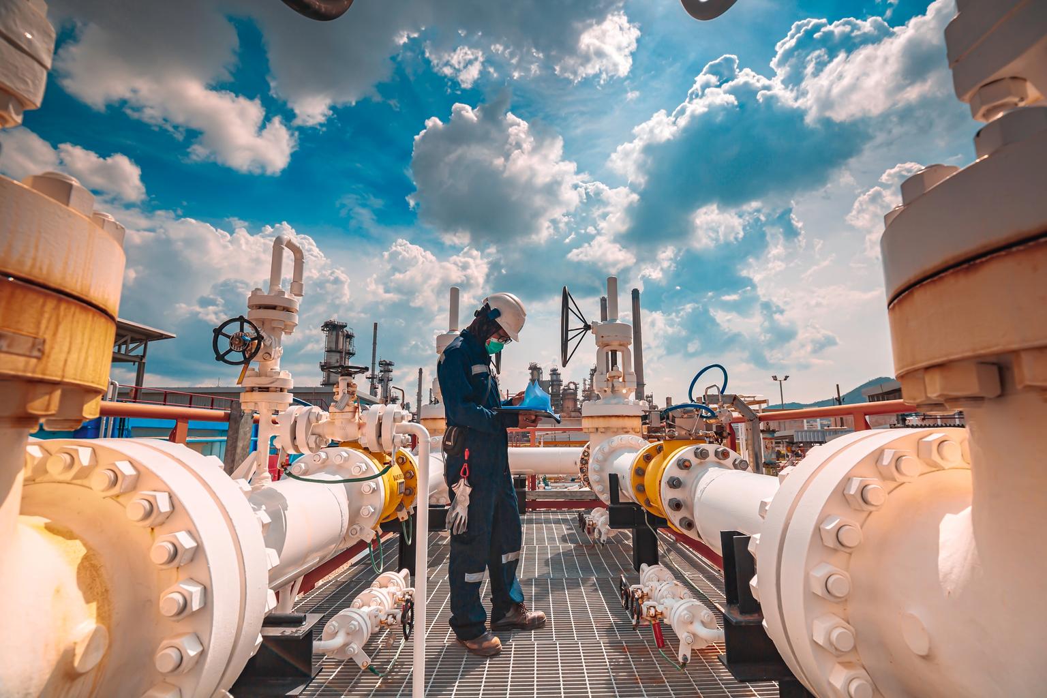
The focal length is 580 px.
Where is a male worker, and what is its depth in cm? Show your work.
Location: (484, 478)
Opposite edges: (484, 299), (487, 654)
Apparent span = √((487 - 484)² + (654 - 299)²) = 355 px
True span ≈ 173.0 cm
Distance from the camera = focal length · true span / apparent span = 580 · 173.0 / 355 = 282.6 cm
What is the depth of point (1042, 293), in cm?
99.4
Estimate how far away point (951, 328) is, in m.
1.09
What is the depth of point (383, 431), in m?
2.77
